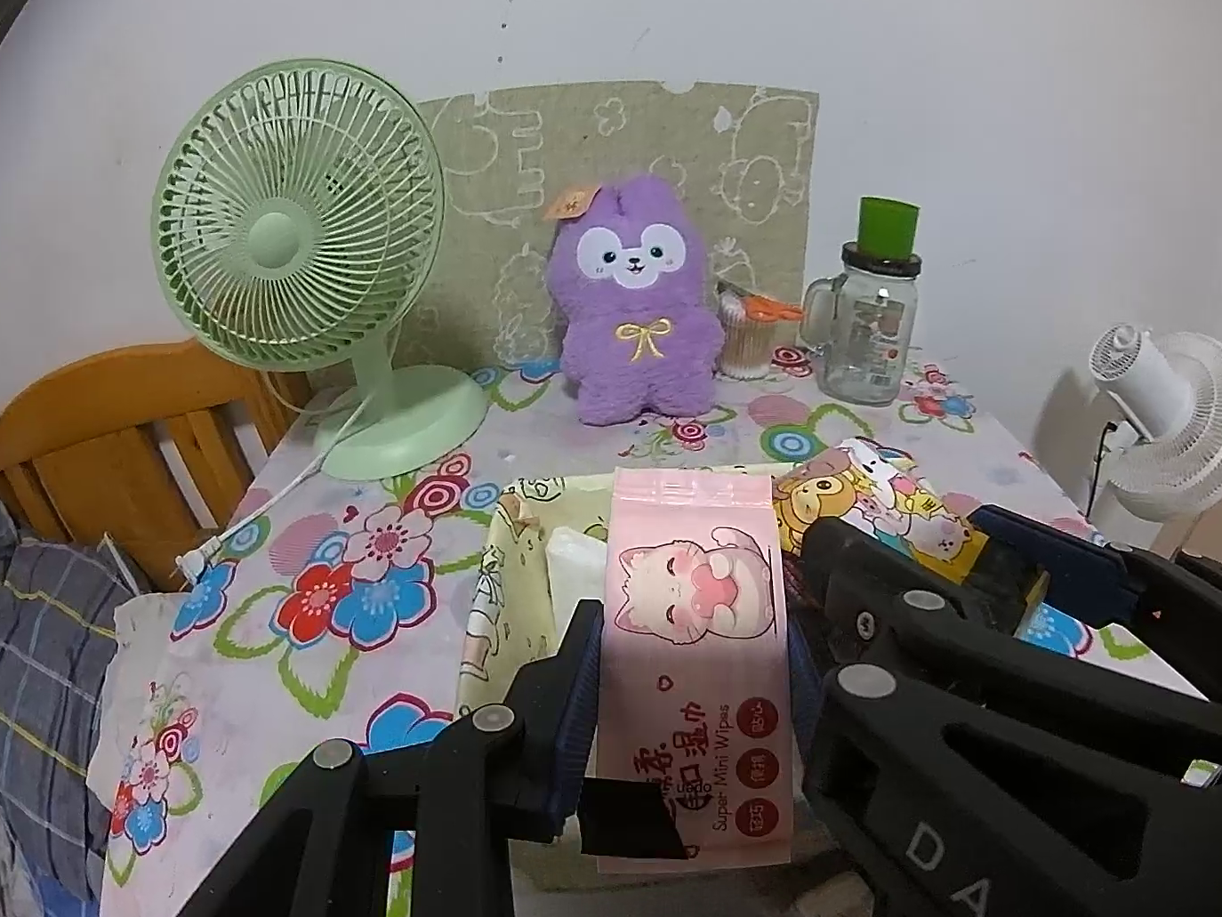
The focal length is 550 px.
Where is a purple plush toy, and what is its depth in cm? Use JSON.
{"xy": [627, 269], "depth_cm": 42.5}
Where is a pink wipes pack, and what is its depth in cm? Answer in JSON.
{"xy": [695, 718], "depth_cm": 10.2}
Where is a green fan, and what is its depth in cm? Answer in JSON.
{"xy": [301, 200], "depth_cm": 23.0}
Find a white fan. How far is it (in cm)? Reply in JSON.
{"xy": [1140, 373], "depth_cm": 50.1}
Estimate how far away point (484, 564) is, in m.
0.194
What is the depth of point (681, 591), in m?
0.117
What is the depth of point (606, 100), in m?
0.417
